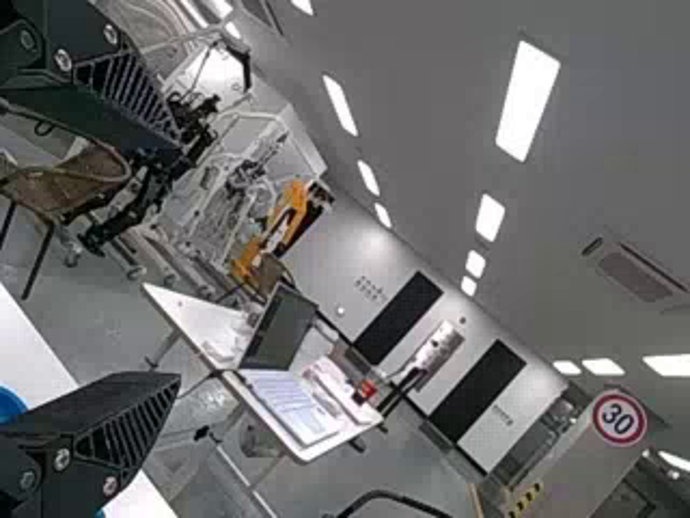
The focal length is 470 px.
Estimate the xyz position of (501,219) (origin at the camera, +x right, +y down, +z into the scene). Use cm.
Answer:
(167.0, -42.7, 500.8)

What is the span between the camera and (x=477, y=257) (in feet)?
21.834

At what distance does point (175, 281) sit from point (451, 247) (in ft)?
14.496

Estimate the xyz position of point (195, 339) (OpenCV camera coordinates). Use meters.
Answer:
(-0.352, 0.190, 1.099)

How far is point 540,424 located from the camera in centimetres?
874.4

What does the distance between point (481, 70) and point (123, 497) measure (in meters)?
3.339

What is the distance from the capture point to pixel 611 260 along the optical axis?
3.894 metres

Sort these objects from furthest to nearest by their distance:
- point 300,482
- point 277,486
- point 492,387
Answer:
1. point 492,387
2. point 300,482
3. point 277,486

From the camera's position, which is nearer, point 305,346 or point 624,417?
point 305,346

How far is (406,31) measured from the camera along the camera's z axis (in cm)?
346.6

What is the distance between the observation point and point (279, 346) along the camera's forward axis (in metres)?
1.309

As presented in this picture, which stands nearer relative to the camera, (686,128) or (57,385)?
(57,385)

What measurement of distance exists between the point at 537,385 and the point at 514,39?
24.990 feet

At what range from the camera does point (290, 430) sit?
1057mm

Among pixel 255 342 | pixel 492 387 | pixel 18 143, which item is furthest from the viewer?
pixel 492 387

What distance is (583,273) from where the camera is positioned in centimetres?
458.3

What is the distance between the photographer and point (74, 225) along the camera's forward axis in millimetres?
3439

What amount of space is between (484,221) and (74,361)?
4.420 m

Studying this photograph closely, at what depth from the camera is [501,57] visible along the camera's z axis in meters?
2.916

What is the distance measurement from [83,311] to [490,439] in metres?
8.197

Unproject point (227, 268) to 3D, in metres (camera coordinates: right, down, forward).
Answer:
(-1.602, 0.132, 6.376)

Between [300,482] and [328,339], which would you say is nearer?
[328,339]

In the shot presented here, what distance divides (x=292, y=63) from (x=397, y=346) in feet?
17.862
